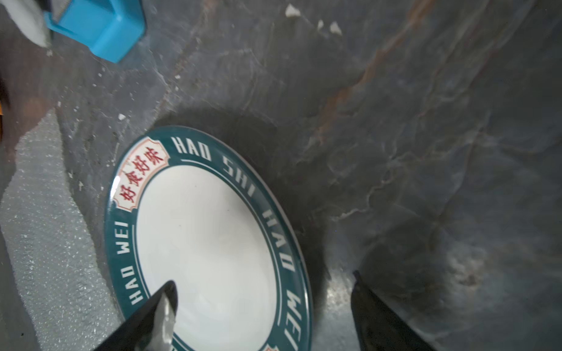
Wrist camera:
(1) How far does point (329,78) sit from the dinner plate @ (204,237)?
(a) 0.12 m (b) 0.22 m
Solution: (a)
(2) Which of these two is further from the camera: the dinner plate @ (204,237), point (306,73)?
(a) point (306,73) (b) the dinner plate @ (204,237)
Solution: (b)
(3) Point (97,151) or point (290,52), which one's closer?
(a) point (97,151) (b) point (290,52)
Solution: (b)
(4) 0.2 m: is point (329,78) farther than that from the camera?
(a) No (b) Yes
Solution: (a)
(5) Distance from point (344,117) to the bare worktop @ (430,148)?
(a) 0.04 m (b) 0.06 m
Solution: (a)
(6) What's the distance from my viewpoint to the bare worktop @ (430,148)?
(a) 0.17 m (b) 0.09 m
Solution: (b)
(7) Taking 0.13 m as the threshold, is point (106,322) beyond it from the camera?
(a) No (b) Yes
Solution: (b)
